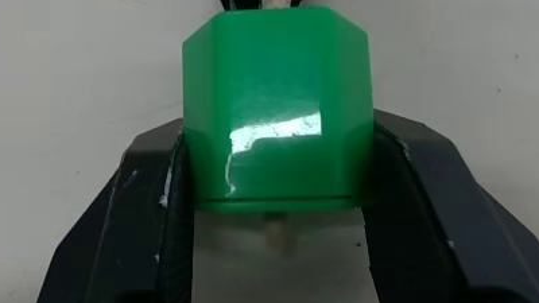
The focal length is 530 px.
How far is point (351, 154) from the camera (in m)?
0.08
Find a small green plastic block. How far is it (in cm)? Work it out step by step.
Location: (278, 85)
Opposite edges: (273, 10), (282, 210)
Apparent span = √((282 - 273)² + (210 - 10)²) = 200 px
Physical span ≈ 3.1 cm
Distance = focal length · physical span / apparent span = 530 · 3.1 / 200 = 8.2 cm
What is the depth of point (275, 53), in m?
0.08
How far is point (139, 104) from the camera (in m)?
0.10
